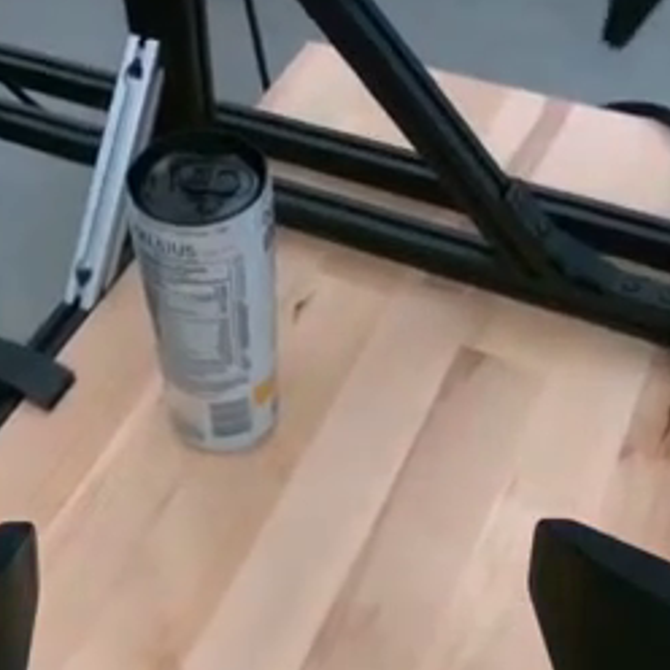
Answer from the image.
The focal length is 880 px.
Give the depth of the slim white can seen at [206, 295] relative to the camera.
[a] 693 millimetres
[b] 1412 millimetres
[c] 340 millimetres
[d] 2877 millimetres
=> [c]
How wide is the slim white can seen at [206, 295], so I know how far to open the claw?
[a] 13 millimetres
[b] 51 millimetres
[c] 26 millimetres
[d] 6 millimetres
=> [b]
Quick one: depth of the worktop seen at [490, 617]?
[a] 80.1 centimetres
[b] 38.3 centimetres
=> [b]
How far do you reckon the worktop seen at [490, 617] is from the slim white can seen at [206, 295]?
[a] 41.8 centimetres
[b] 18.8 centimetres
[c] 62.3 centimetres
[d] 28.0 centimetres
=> [b]
